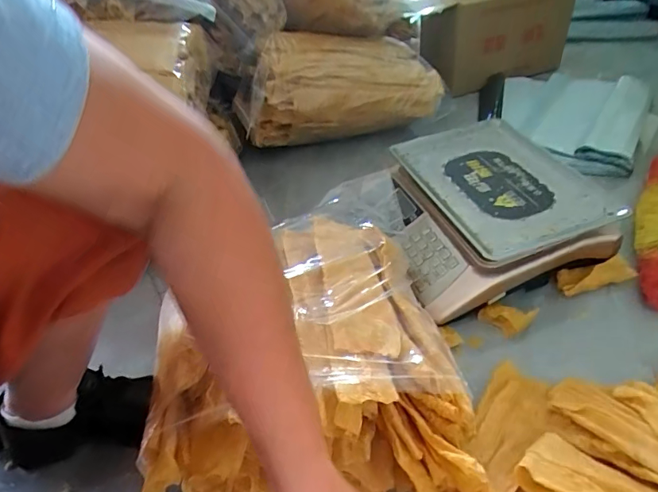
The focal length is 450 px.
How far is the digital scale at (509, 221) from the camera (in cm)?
78.6
